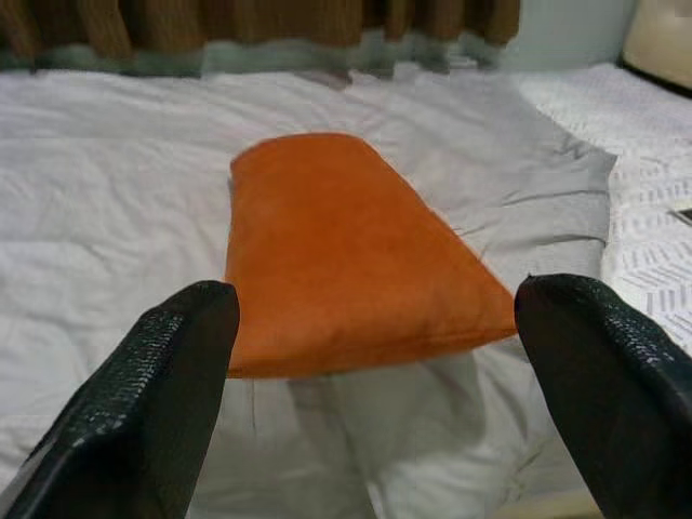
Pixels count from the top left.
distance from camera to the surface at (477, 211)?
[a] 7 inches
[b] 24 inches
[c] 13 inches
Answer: b
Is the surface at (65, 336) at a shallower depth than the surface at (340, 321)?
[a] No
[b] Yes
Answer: a
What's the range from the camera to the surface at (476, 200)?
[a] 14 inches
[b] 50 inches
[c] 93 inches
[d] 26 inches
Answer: d
